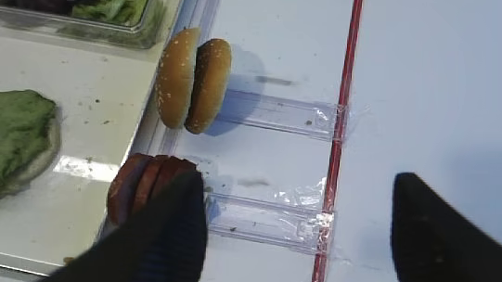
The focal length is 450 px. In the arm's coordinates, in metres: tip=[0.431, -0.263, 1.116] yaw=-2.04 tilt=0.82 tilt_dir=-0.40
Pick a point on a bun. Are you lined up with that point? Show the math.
Bun: at (213, 56)
Going straight down, the gripper lands at: (319, 270)
Error right in the image ~ -0.090 m
Error up in the image ~ 0.172 m
Image right, in the arm's axes = (cos(yaw), sin(yaw)) = (cos(-2.04), sin(-2.04)) = (-0.452, -0.892)
Image up, in the arm's axes = (-sin(yaw), cos(yaw)) = (0.892, -0.452)
Move = error right * image right + error up * image up = -0.090 * (-0.452, -0.892) + 0.172 * (0.892, -0.452) = (0.194, 0.003) m
New position = tip + move = (0.431, -0.263) + (0.194, 0.003) = (0.625, -0.260) m
Distance to move = sqrt(0.194**2 + 0.003**2) = 0.194 m
Lined up (within 0.02 m)? 0.194 >= 0.02, so no
